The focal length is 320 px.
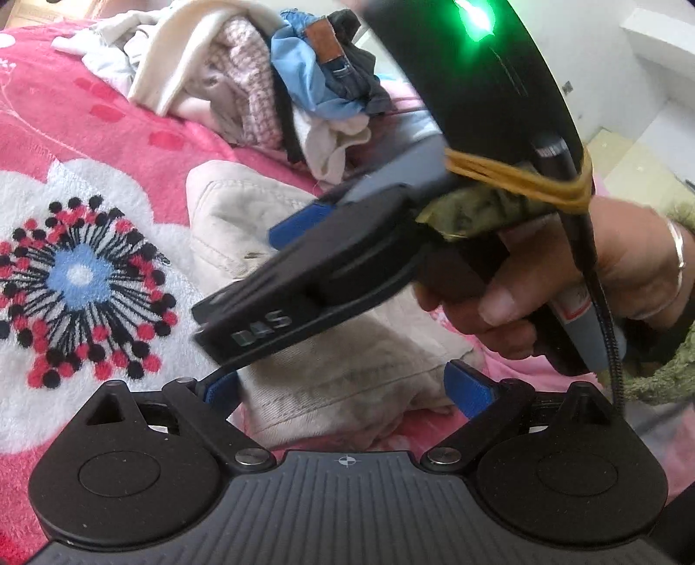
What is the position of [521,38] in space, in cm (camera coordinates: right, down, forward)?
(3.9, -5.5, 4.9)

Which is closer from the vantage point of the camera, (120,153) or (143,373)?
(143,373)

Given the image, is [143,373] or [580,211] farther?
[143,373]

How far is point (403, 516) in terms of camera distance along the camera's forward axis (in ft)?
0.141

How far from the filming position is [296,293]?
0.295 feet

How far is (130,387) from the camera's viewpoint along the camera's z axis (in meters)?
0.126

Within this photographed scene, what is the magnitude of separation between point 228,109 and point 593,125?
2.213 m

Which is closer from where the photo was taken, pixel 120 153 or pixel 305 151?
pixel 120 153

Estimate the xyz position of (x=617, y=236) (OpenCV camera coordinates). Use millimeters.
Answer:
(92, -17, 82)

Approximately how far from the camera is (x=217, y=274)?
172 millimetres

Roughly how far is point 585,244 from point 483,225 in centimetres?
2.9

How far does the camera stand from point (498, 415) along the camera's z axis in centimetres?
7.2

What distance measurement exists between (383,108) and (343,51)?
0.344 ft

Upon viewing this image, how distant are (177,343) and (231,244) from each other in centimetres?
6.6

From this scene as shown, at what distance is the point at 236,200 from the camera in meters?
0.218

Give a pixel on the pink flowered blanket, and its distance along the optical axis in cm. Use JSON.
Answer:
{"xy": [78, 274], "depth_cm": 13.8}

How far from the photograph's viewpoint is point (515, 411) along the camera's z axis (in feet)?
0.237

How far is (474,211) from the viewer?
7.6cm

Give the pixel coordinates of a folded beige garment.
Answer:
[348,348]
